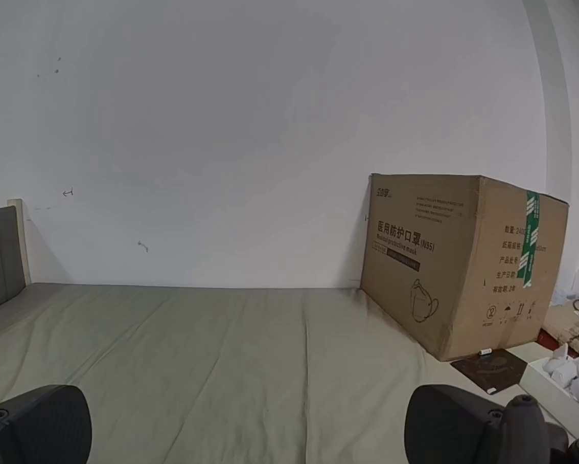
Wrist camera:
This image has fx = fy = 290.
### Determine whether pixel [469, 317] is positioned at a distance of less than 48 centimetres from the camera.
no

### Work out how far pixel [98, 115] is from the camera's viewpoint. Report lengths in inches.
36.3 inches

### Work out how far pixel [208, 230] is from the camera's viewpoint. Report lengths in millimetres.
1092 millimetres

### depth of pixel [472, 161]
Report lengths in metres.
1.257 metres

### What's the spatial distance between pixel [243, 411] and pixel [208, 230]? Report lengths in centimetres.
74.9 centimetres

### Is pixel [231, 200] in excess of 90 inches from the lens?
no

